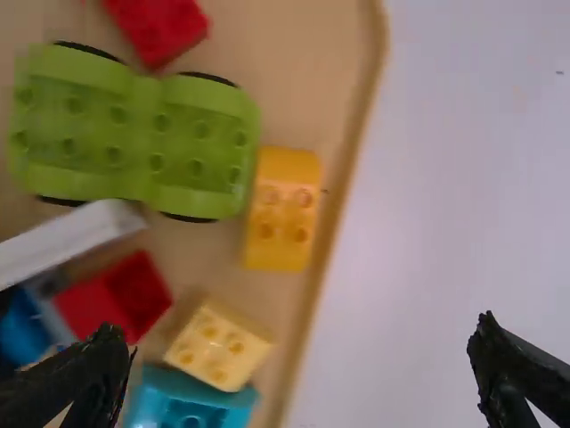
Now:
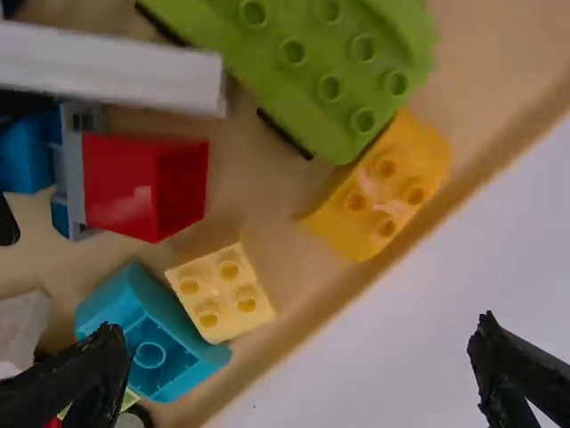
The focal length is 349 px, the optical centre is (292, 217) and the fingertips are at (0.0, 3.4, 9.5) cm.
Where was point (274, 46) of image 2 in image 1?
[141, 167]
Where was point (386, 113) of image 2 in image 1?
[243, 161]
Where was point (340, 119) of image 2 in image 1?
[214, 184]
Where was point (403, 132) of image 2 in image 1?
[272, 162]
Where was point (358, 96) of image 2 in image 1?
[218, 162]
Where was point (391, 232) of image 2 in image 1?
[306, 235]
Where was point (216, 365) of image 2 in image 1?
[247, 407]
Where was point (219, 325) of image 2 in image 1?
[230, 375]
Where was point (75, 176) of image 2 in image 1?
[62, 328]
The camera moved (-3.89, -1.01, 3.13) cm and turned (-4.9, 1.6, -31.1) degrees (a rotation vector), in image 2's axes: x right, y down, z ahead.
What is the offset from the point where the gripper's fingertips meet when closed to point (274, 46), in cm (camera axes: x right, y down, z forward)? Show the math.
In image 1: (141, 167)
Lens distortion: small
With the camera's turn undone = (141, 167) rotated by (4.9, -1.6, 31.1) degrees = (183, 60)
Disparity in x = 183 - 274 = -91 px
Pixels from centre = 183 - 292 = -109 px
Depth = (focal length · move right - pixels from centre · move ahead) / disparity = (349 · (-3.89) - (-109) · 3.13) / (-91) = (-1357.61 - (-341.17)) / (-91) = -1016.44 / (-91) = 11.2 cm
Right of the camera = (x - centre x) · depth / focal length = (274 - 292) · 11.2 / 349 = -0.6 cm
Down from the camera = (y - centre y) · depth / focal length = (46 - 217) · 11.2 / 349 = -5.5 cm
Offset = (right, down, depth) - fingertips = (-0.6, -5.5, 11.2) - (0.0, 3.4, 9.5) = (-0.6, -8.9, 1.7) cm
Between the fingers? no
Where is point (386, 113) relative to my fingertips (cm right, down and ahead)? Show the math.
In image 1: (243, 161)
Lens distortion: small
With the camera's turn undone = (243, 161) rotated by (4.9, -1.6, 31.1) degrees = (277, 111)
Disparity in x = 277 - 386 = -109 px
Pixels from centre = 277 - 292 = -15 px
Depth = (focal length · move right - pixels from centre · move ahead) / disparity = (349 · (-3.89) - (-15) · 3.13) / (-109) = (-1357.61 - (-46.95)) / (-109) = -1310.66 / (-109) = 12.0 cm
Right of the camera = (x - centre x) · depth / focal length = (386 - 292) · 12.0 / 349 = 3.2 cm
Down from the camera = (y - centre y) · depth / focal length = (113 - 217) · 12.0 / 349 = -3.6 cm
Offset = (right, down, depth) - fingertips = (3.2, -3.6, 12.0) - (0.0, 3.4, 9.5) = (3.2, -7.0, 2.5) cm
Between the fingers? no
